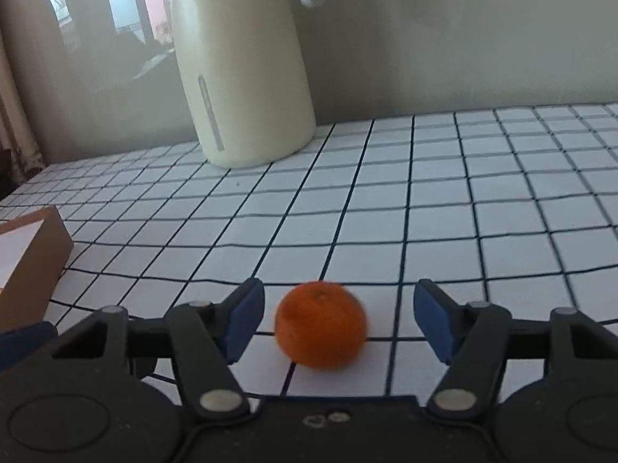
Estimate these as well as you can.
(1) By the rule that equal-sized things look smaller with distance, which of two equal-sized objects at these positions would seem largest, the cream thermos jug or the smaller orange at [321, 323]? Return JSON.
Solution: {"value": "the smaller orange"}
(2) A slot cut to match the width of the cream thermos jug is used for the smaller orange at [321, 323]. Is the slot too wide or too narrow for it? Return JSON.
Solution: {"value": "too wide"}
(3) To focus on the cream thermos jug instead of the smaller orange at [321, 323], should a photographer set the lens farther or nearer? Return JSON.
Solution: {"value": "farther"}
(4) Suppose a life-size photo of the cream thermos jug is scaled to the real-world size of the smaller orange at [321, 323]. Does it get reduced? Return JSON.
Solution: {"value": "yes"}
